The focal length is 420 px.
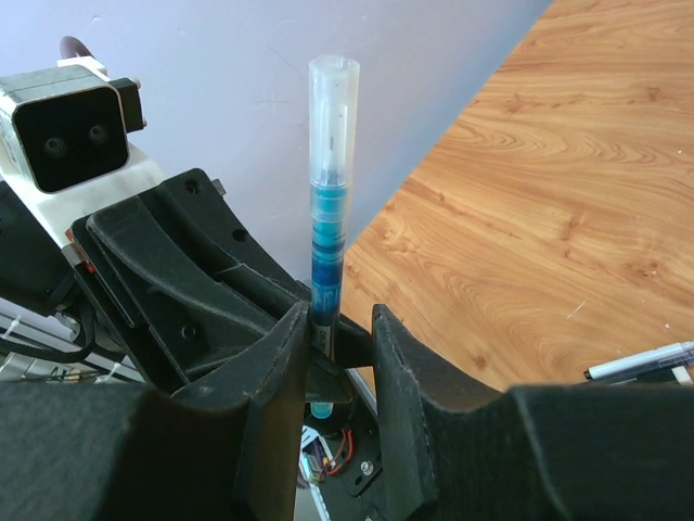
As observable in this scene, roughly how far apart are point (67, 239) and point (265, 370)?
137 millimetres

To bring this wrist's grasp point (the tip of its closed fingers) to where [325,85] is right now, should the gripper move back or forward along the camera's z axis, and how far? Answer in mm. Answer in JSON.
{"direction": "back", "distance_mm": 57}

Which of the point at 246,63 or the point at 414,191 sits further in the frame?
the point at 414,191

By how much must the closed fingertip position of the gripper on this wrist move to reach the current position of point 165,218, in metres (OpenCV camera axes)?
(-0.071, -0.036, 0.032)

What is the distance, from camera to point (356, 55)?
66.9 centimetres

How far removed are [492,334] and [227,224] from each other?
33.8 centimetres

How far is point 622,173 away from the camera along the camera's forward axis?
1.419 feet

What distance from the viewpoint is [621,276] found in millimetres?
377

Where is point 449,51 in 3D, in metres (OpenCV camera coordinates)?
(0.182, -0.356, 0.723)

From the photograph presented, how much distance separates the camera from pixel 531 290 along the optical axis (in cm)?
43.4

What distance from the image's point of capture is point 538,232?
0.467m

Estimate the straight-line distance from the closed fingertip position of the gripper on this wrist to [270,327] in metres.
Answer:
0.021

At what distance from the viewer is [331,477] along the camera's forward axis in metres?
0.479

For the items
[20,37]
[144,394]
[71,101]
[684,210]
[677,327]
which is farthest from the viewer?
[20,37]

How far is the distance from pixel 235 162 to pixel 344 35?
0.851 feet

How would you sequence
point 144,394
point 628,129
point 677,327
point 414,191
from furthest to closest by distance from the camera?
point 414,191
point 628,129
point 677,327
point 144,394

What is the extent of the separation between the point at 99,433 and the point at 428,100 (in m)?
0.788

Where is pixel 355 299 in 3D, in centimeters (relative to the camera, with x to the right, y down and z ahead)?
(1.7, 6.2, 63.7)

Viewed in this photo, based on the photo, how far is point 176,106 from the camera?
0.603m

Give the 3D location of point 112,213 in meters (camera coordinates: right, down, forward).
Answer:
(-0.092, -0.018, 0.167)

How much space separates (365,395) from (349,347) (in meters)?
0.387

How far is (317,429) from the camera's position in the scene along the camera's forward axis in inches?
19.33

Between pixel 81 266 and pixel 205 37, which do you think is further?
pixel 205 37

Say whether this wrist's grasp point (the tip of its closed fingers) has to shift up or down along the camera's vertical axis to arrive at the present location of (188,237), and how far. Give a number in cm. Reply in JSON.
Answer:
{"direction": "up", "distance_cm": 2.8}

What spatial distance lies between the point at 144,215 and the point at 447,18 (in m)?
0.700

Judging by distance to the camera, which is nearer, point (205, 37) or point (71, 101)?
point (71, 101)

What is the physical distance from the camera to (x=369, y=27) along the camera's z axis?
2.164 feet
